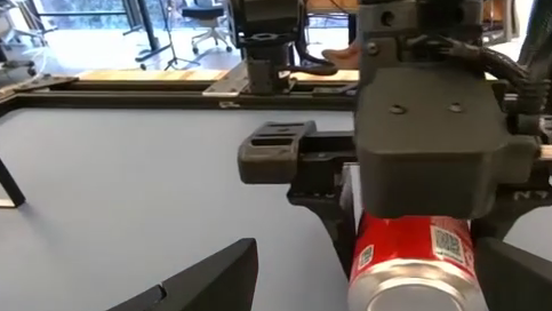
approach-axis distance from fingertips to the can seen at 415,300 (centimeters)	4.8
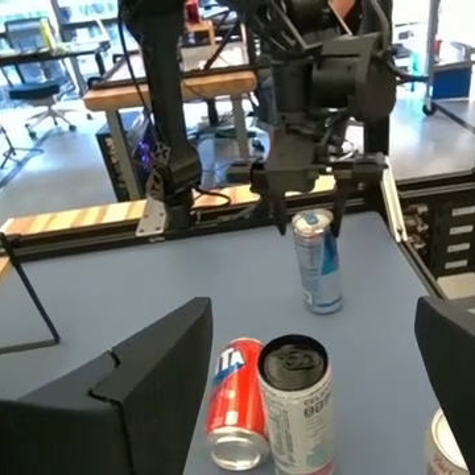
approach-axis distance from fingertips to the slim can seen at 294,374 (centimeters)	16.0
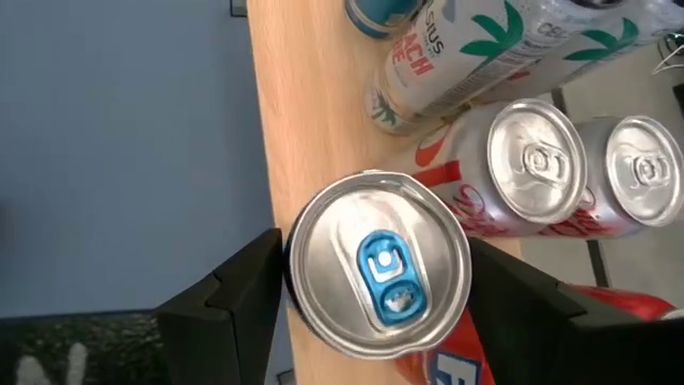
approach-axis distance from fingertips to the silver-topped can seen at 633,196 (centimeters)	5.5
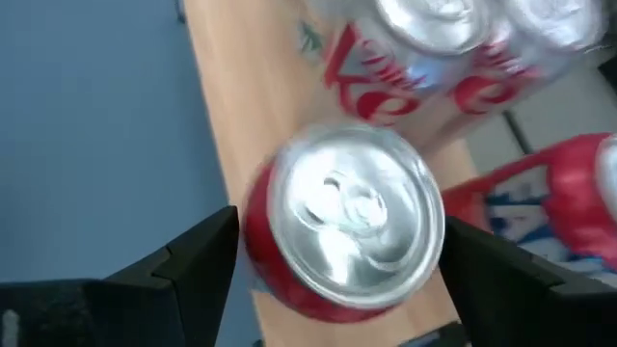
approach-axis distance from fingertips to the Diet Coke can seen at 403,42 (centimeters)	3.8
